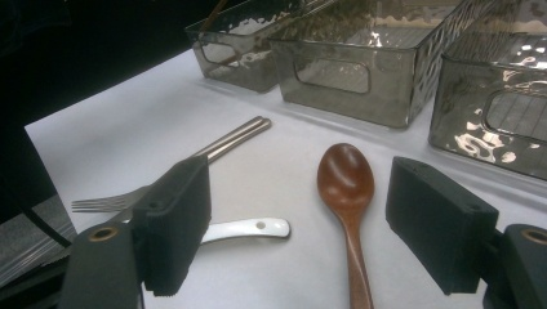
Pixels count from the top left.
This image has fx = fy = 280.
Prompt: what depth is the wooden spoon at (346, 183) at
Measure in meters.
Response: 0.202 m.

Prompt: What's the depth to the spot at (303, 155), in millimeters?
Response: 259 mm.

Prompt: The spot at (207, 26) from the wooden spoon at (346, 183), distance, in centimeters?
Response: 34.9 cm.

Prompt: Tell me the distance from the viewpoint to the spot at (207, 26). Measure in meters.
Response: 0.427 m.

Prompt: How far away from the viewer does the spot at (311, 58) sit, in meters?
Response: 0.270 m.

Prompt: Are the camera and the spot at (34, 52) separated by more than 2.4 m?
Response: Nope.

